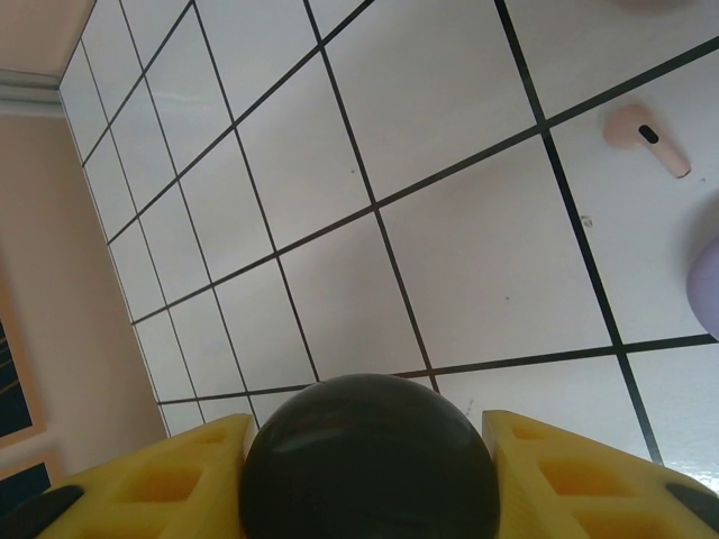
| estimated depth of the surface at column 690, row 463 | 17.7 centimetres |
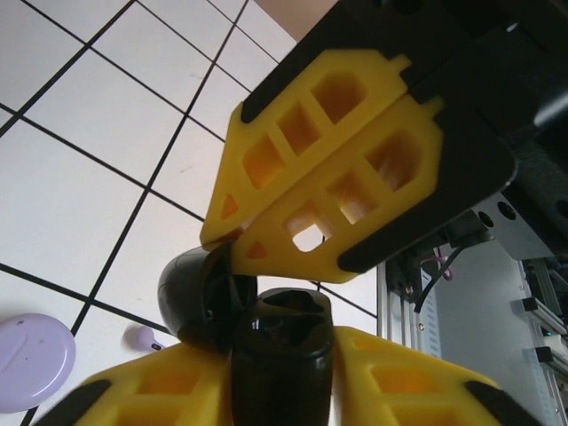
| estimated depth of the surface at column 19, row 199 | 22.7 centimetres |
